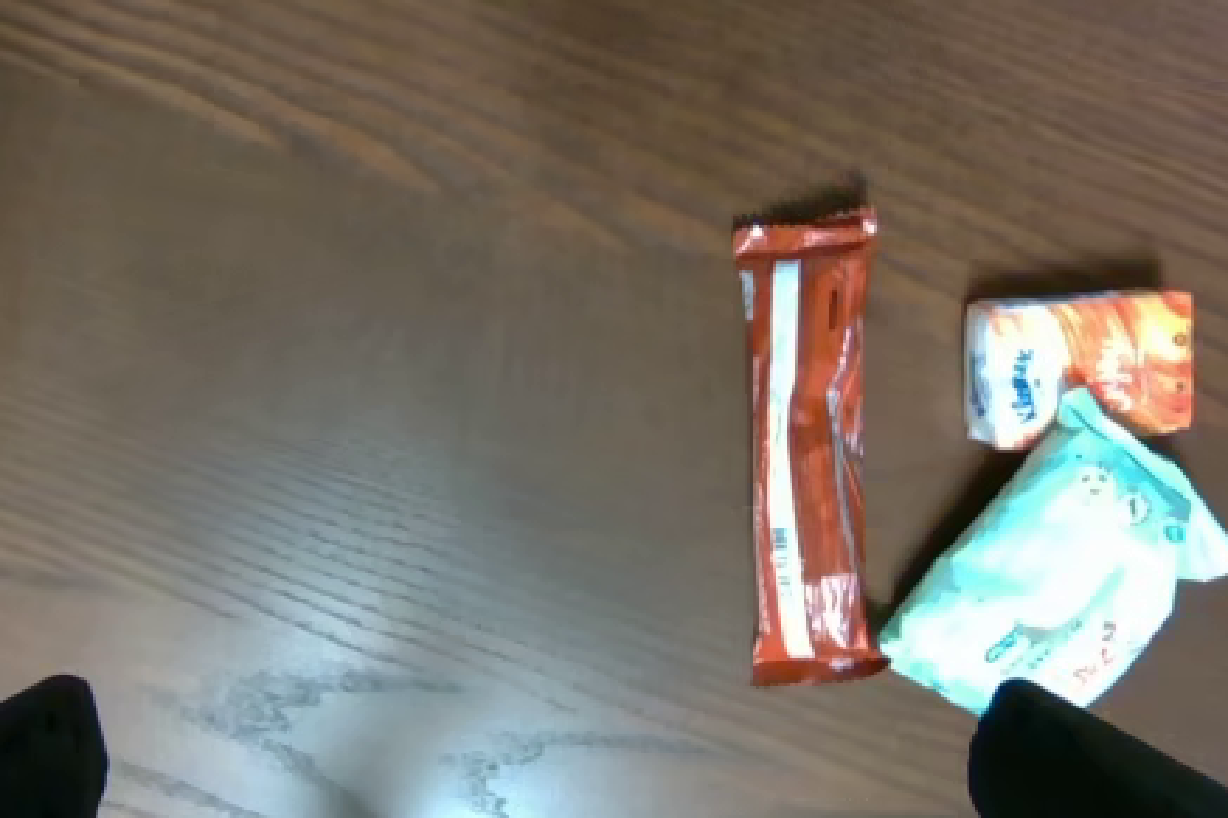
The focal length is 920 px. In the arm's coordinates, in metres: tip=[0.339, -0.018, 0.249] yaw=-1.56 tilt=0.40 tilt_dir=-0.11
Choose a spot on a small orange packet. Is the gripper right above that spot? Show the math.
Small orange packet: pixel (1105, 344)
Going straight down, the gripper lands at: (496, 452)
Offset right in the image ≈ 0.218 m
Offset up in the image ≈ 0.044 m
Image right, in the arm's axes = (cos(yaw), sin(yaw)) = (cos(-1.56), sin(-1.56)) = (0.011, -1.000)
Image up, in the arm's axes = (-sin(yaw), cos(yaw)) = (1.000, 0.011)
Move = offset right × image right + offset up × image up = 0.218 × (0.011, -1.000) + 0.044 × (1.000, 0.011) = (0.046, -0.218) m
New position = tip + move = (0.339, -0.018) + (0.046, -0.218) = (0.385, -0.236) m
Distance to move = √(0.046² + (-0.218)²) = 0.223 m
Lined up (within 0.02 m)? 0.223 ≥ 0.02, so no
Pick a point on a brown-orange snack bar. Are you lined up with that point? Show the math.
Brown-orange snack bar: pixel (805, 262)
Going straight down, the gripper lands at: (496, 452)
Offset right in the image ≈ 0.113 m
Offset up in the image ≈ 0.073 m
Image right, in the arm's axes = (cos(yaw), sin(yaw)) = (cos(-1.56), sin(-1.56)) = (0.011, -1.000)
Image up, in the arm's axes = (-sin(yaw), cos(yaw)) = (1.000, 0.011)
Move = offset right × image right + offset up × image up = 0.113 × (0.011, -1.000) + 0.073 × (1.000, 0.011) = (0.074, -0.112) m
New position = tip + move = (0.339, -0.018) + (0.074, -0.112) = (0.413, -0.130) m
Distance to move = √(0.074² + (-0.112)²) = 0.134 m
Lined up (within 0.02 m)? 0.134 ≥ 0.02, so no
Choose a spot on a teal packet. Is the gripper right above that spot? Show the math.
Teal packet: pixel (1038, 605)
Going straight down, the gripper lands at: (496, 452)
Offset right in the image ≈ 0.194 m
Offset up in the image ≈ -0.050 m
Image right, in the arm's axes = (cos(yaw), sin(yaw)) = (cos(-1.56), sin(-1.56)) = (0.011, -1.000)
Image up, in the arm's axes = (-sin(yaw), cos(yaw)) = (1.000, 0.011)
Move = offset right × image right + offset up × image up = 0.194 × (0.011, -1.000) + (-0.050) × (1.000, 0.011) = (-0.048, -0.195) m
New position = tip + move = (0.339, -0.018) + (-0.048, -0.195) = (0.291, -0.213) m
Distance to move = √((-0.048)² + (-0.195)²) = 0.201 m
Lined up (within 0.02 m)? 0.201 ≥ 0.02, so no
